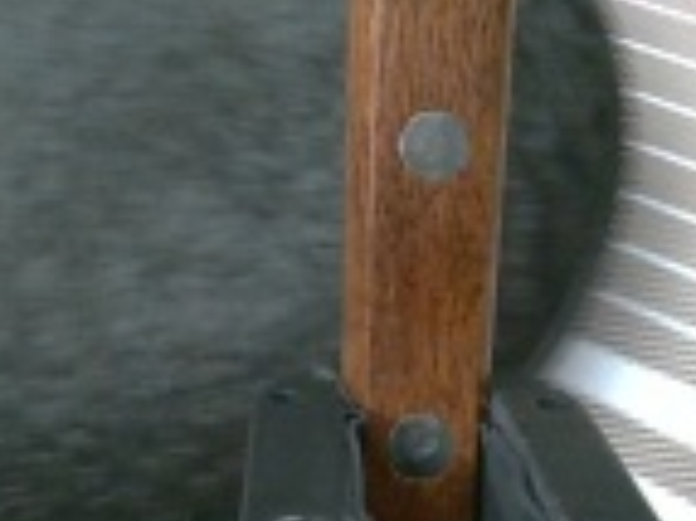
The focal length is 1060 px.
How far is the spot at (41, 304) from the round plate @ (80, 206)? Roughly 2.7 cm in a straight line.
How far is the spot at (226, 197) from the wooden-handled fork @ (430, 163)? Roughly 17.1 cm in a straight line.
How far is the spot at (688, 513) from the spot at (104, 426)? Roughly 12.2 cm in a straight line.
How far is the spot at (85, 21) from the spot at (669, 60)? Roughly 14.9 cm in a straight line.
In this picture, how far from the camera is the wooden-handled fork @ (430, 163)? 8.5 cm from the camera.
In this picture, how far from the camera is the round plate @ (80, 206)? About 25.9 cm from the camera.
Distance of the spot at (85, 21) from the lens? 28.6 cm, roughly.
